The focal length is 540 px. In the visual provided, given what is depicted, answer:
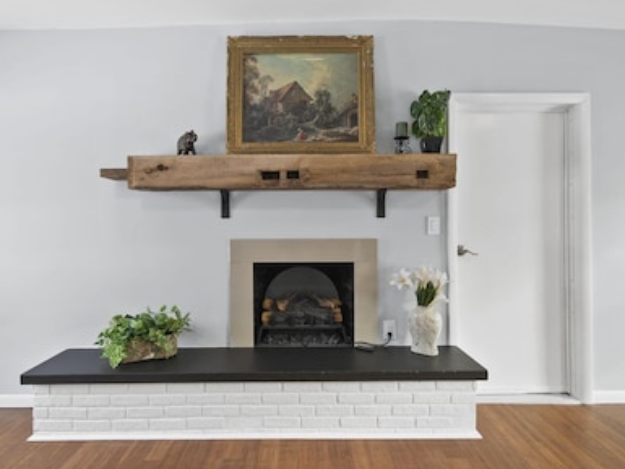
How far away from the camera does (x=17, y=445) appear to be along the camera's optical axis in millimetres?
2807

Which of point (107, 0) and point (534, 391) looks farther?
point (534, 391)

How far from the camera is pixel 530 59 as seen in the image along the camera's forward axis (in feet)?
11.2

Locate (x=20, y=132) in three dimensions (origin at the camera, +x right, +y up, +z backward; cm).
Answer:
(-183, 64, -337)

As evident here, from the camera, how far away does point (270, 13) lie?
3.24 meters

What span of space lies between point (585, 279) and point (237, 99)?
2.42m

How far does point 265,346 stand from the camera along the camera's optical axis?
3.39m

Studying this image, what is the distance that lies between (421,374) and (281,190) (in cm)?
133

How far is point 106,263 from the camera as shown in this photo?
11.1 ft

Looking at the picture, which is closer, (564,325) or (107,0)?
(107,0)

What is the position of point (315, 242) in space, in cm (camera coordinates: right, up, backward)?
(2, -5, -340)

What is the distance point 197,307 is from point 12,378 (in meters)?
1.23

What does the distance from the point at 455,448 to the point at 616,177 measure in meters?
1.99

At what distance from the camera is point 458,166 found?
349 cm

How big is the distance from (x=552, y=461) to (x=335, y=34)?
2.64 m

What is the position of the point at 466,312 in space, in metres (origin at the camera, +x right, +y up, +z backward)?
(1.00, -0.50, -3.55)

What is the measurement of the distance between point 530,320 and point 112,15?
3220 mm

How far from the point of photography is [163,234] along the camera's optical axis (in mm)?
3396

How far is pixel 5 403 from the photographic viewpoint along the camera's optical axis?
337cm

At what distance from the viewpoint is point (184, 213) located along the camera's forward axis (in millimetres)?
3399
